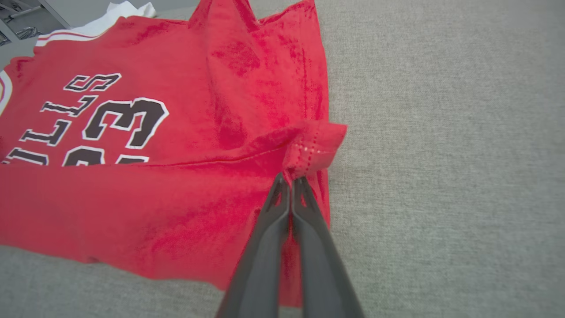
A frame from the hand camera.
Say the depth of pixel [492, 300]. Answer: 9.7 centimeters.
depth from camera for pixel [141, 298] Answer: 12.0 centimeters.
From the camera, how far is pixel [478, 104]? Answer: 14.5 centimeters.
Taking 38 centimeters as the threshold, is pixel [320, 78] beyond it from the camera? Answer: No.
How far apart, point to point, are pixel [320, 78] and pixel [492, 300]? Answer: 16.1 centimeters.
